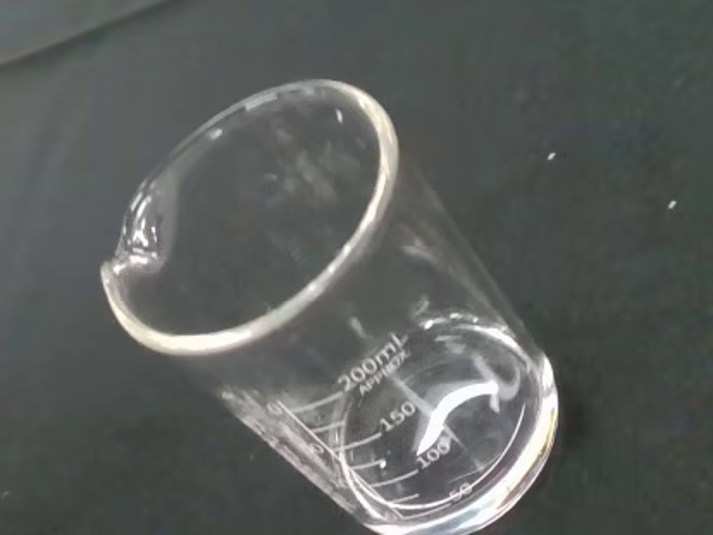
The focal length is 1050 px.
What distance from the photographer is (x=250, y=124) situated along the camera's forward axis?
0.24 meters

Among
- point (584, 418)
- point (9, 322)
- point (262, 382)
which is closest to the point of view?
point (262, 382)

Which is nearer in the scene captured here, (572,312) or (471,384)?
(471,384)

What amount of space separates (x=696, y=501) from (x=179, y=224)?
0.13 meters

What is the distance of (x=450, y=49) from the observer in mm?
378

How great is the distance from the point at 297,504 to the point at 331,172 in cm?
9.9

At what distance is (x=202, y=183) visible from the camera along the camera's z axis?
24.4cm

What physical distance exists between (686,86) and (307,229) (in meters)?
0.13

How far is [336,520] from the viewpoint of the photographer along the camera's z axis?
276 millimetres

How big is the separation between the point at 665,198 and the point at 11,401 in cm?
23.6

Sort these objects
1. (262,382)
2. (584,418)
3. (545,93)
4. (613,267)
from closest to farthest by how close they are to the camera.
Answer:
(262,382) → (584,418) → (613,267) → (545,93)

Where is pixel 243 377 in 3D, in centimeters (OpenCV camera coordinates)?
(-2.2, 2.2, 20.7)

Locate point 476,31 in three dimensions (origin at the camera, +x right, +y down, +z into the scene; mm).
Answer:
(43, -84, 377)

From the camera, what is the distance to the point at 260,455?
30.3 cm

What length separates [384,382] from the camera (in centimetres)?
21.8

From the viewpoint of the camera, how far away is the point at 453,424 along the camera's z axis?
0.771 feet

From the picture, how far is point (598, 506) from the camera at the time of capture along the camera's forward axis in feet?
0.80

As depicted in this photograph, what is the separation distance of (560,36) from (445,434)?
171mm

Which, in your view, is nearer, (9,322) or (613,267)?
(613,267)

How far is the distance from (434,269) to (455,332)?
18 millimetres

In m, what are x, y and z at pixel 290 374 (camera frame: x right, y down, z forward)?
(-0.013, 0.021, 0.208)

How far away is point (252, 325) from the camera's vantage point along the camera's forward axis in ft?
0.65

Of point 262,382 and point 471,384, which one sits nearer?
point 262,382
